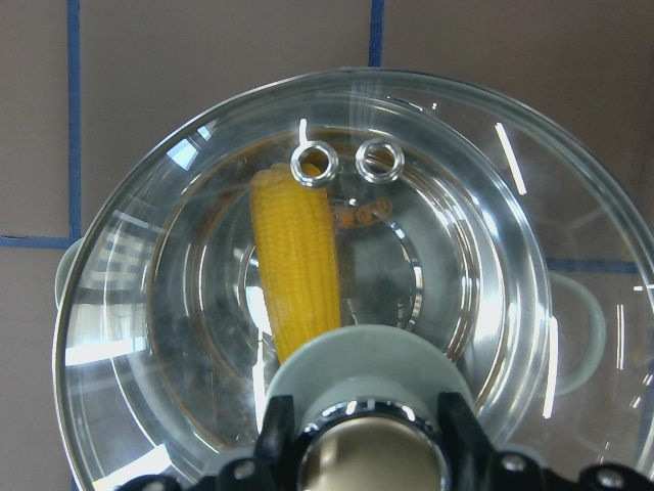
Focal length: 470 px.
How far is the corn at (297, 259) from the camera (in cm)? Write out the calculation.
True size ~ 4.2 cm
Edge pixels: (258, 266), (335, 254)
Size in the image = sqrt((335 - 258)**2 + (266 - 254)**2) = 78 px
Depth = focal length * true size / size in the image = 470 * 4.2 / 78 = 25.3 cm
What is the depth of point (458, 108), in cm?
20.2
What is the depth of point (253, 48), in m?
0.37
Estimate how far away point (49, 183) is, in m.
0.39
